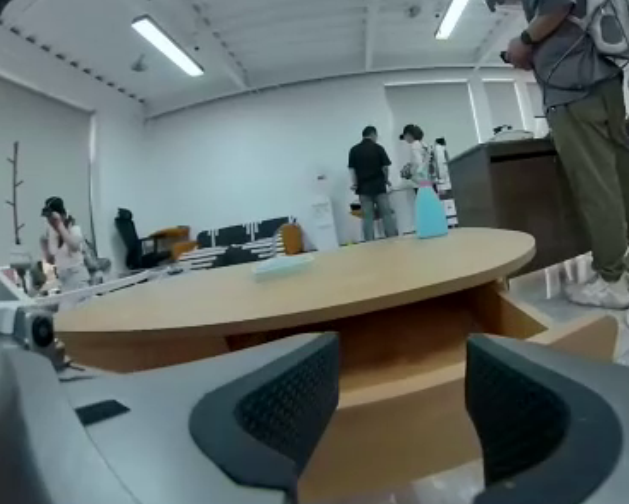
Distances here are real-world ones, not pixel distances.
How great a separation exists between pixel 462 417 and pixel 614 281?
99.3 cm

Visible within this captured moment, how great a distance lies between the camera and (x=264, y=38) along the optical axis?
2643 millimetres

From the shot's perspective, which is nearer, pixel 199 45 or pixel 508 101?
pixel 199 45

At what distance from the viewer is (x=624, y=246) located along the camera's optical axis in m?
0.480

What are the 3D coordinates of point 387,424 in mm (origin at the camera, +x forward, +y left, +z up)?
(187, -48, -139)

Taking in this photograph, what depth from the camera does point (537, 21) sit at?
444 mm

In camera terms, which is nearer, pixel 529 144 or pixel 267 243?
pixel 529 144

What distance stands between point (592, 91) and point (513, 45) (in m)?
0.405

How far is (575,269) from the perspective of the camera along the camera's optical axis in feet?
2.953

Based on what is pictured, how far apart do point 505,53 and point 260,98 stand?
368.4 cm

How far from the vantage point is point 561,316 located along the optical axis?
0.686 m

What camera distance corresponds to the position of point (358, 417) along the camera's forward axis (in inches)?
7.41

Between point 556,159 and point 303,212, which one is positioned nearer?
point 556,159

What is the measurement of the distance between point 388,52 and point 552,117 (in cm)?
344.2

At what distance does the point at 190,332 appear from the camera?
31.5cm

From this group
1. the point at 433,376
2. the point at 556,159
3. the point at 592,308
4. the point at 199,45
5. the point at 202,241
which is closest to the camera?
the point at 433,376

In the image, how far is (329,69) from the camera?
10.817 ft

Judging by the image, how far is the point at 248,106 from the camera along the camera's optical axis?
3677mm

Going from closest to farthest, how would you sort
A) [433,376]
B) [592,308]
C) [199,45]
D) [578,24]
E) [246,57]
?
[433,376] → [578,24] → [592,308] → [199,45] → [246,57]

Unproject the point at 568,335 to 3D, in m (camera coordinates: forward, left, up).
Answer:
(0.154, -0.212, -0.087)

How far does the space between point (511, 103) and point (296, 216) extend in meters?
4.183

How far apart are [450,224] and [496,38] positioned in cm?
286.5

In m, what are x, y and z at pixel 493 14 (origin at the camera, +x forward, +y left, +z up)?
(1.870, -2.042, 3.031)
